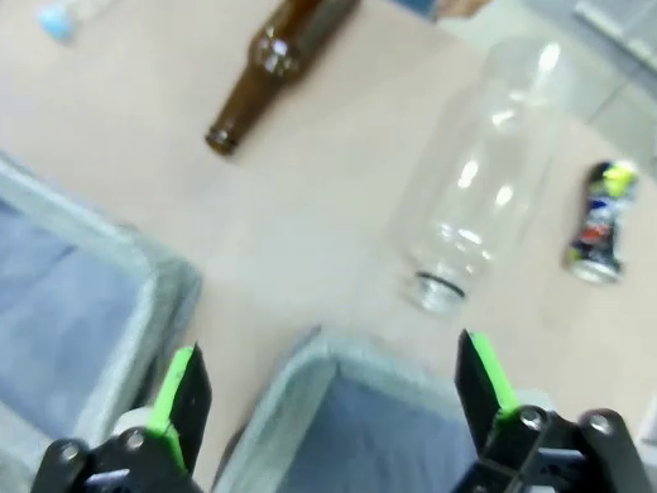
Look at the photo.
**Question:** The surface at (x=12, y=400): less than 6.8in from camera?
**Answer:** no

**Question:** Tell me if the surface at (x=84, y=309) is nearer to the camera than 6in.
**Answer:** no

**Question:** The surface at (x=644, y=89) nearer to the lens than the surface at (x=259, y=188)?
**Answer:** no

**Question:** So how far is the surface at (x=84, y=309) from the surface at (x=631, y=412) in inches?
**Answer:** approx. 19.9in

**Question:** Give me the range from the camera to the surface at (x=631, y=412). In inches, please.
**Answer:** approx. 14.3in

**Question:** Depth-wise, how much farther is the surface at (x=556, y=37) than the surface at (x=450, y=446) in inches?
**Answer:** approx. 43.7in

